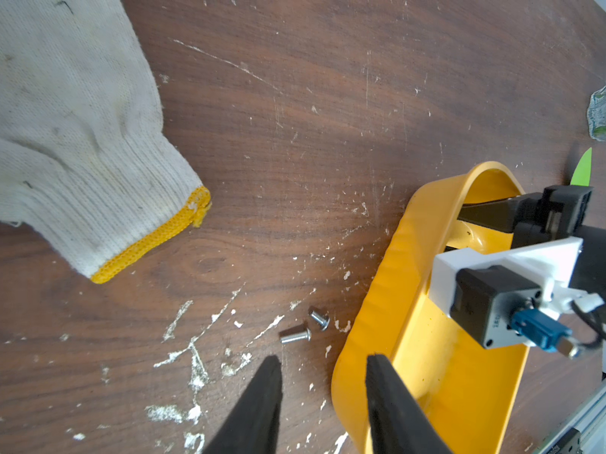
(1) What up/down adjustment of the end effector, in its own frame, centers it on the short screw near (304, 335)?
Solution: You'd move 71 millimeters down.
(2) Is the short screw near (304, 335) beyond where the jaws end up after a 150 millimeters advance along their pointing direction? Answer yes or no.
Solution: no
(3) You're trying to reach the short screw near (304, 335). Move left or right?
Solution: The short screw near (304, 335)? left.
